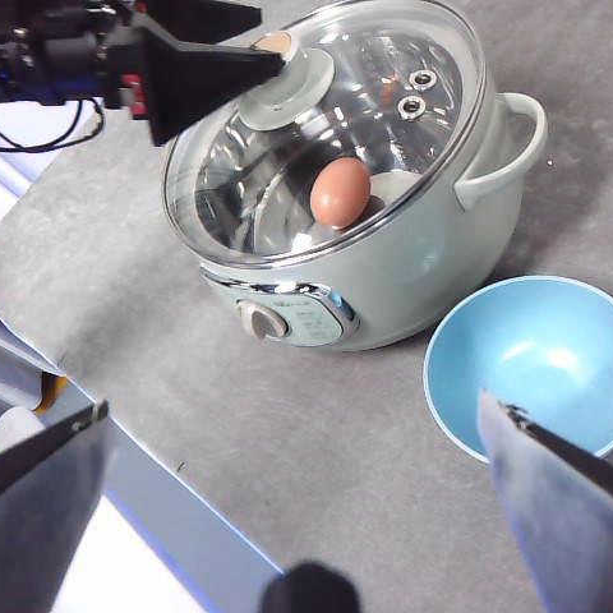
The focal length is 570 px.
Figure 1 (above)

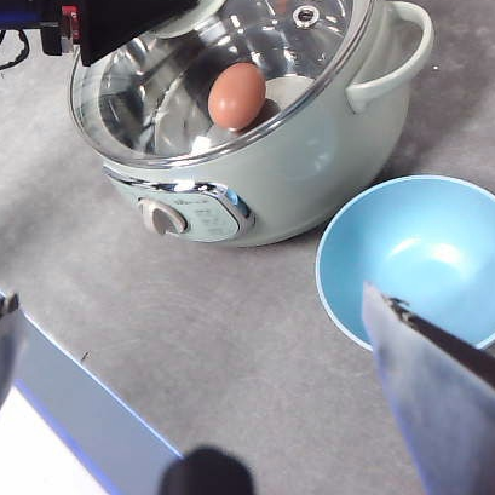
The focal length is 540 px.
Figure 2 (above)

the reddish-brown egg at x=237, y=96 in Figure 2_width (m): 0.044
